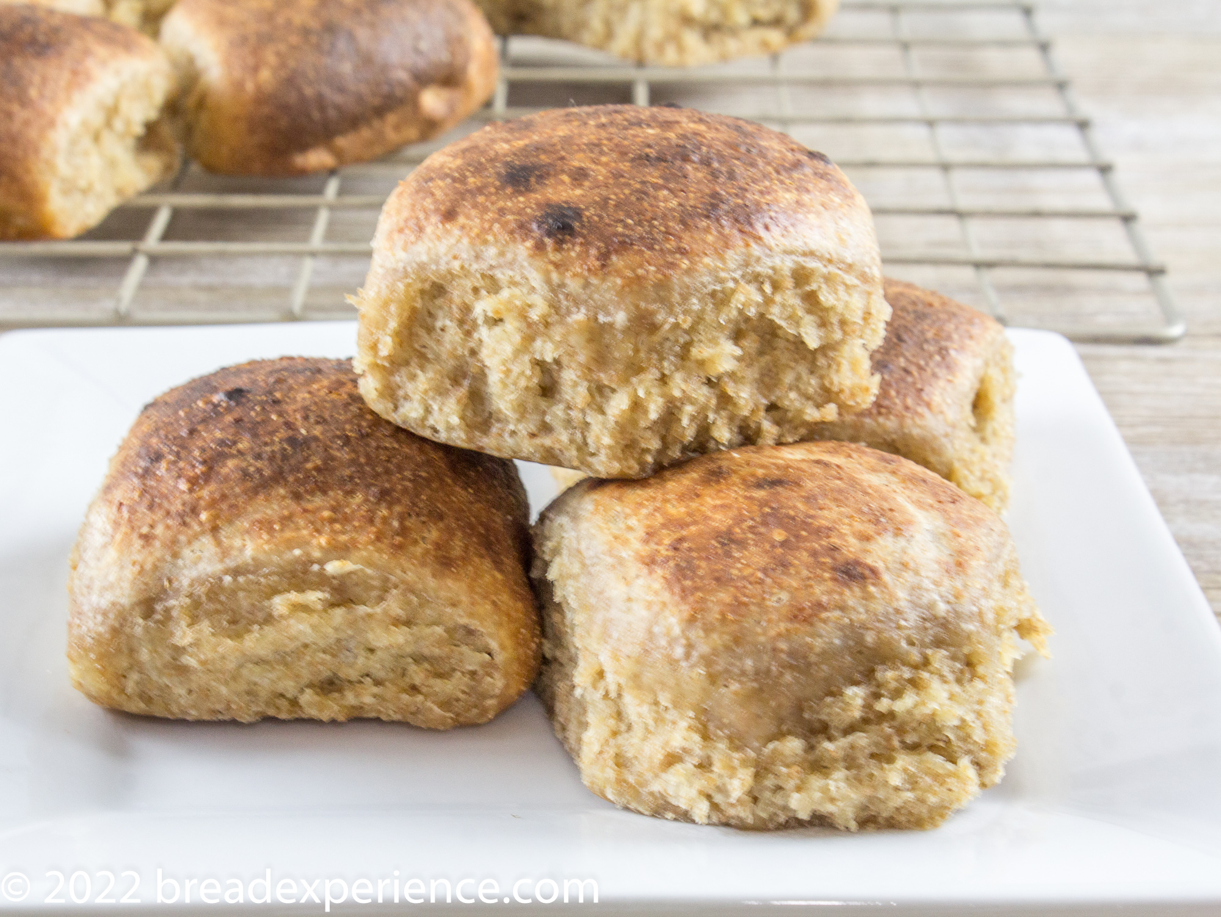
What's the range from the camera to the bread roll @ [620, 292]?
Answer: 21.3 cm
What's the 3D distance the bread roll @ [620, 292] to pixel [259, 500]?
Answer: 5.1 cm
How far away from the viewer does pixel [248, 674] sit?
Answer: 22.5 cm
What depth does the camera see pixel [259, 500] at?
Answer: 22.2 cm
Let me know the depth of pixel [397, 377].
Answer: 23.2 cm
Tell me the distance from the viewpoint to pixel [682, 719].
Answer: 20.9 cm
